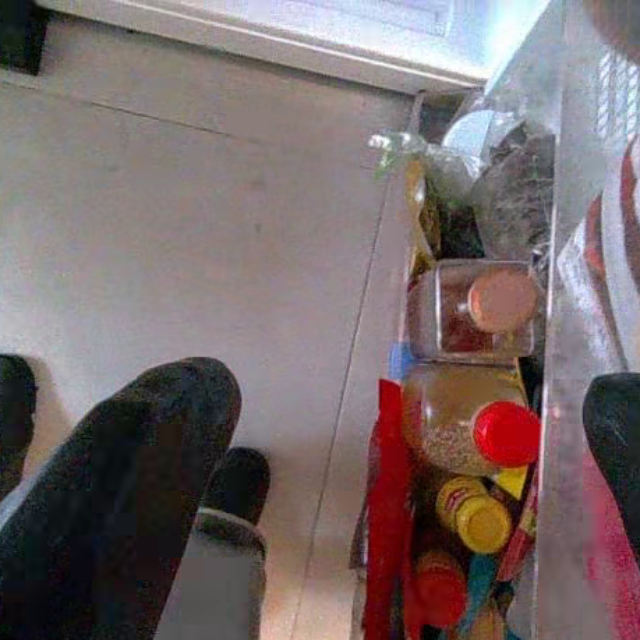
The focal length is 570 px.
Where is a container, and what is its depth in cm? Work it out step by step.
Pixel: (469, 307)
Edge pixels: (407, 312), (534, 312)
Span in pixels = 534 - 407 = 127 px
Actual span ≈ 8.6 cm
Depth = focal length * actual span / span in pixels = 570 * 8.6 / 127 = 38.6 cm
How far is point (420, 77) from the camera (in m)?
0.638
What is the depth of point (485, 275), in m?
0.358
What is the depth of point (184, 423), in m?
0.083
